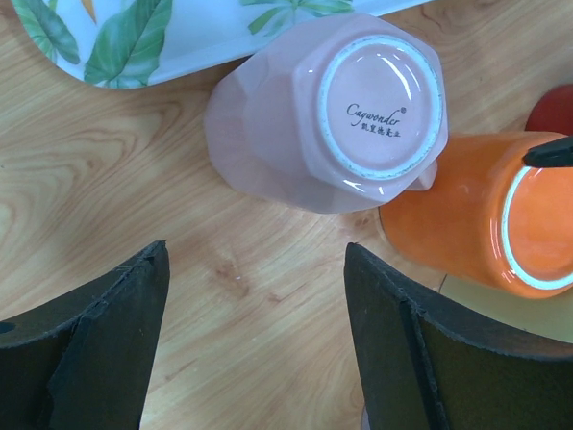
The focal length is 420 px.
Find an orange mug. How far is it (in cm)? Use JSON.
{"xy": [505, 227], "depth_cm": 19.0}
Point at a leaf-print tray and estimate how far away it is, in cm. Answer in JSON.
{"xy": [134, 26], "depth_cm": 21.2}
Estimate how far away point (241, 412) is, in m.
0.25
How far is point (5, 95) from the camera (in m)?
0.20
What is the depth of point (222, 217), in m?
0.24
